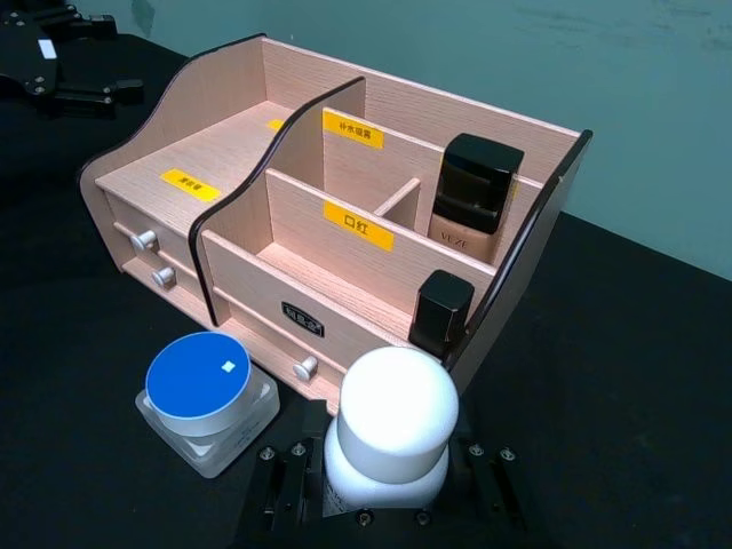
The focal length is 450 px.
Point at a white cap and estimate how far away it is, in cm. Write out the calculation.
Position in the image: (397, 414)
Endpoints: (391, 483), (404, 347)
Size in pixels = √((404 - 391)² + (483 - 347)²) = 137 px
True size ≈ 3.8 cm
Depth = focal length × true size / size in pixels = 450 × 3.8 / 137 = 12.5 cm
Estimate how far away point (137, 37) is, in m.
0.761
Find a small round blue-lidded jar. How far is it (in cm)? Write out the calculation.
Position in the image: (197, 380)
Endpoints: (198, 333), (198, 436)
Size in pixels = 436 - 333 = 103 px
True size ≈ 5.7 cm
Depth = focal length × true size / size in pixels = 450 × 5.7 / 103 = 24.9 cm
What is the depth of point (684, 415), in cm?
28.9
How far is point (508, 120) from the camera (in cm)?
29.2
